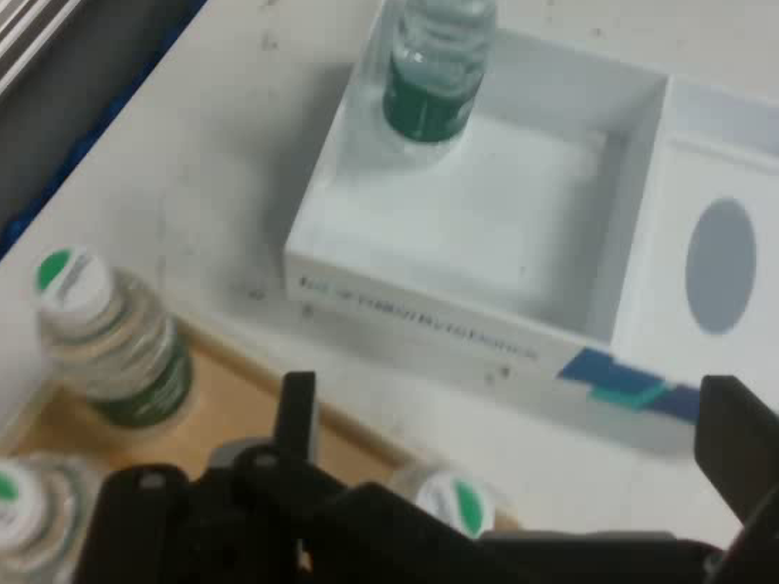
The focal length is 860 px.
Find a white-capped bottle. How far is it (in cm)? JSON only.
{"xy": [118, 350], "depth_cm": 38.9}
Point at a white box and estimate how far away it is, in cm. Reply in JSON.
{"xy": [609, 233], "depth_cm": 57.8}
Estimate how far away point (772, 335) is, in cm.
56.6
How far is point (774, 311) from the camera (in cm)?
57.4
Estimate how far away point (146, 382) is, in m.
0.419
